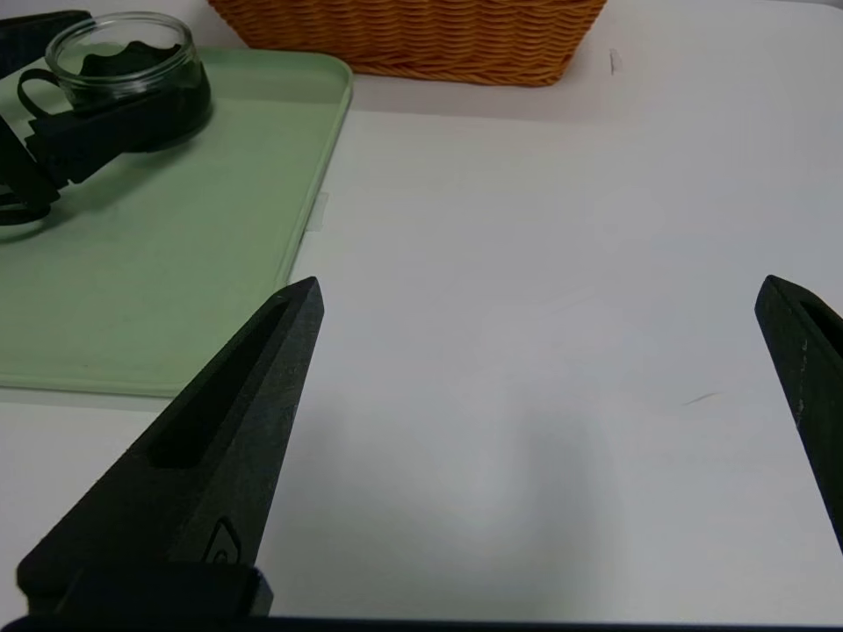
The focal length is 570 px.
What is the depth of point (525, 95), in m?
0.401
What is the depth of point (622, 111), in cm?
39.4
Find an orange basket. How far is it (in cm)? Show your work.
Pixel: (497, 42)
Opposite edges: (245, 43), (579, 43)
Apparent size = 579 - 245 = 334 px
Physical size ~ 22.9 cm
Distance = focal length * physical size / apparent size = 570 * 22.9 / 334 = 39.1 cm
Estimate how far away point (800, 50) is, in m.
0.456
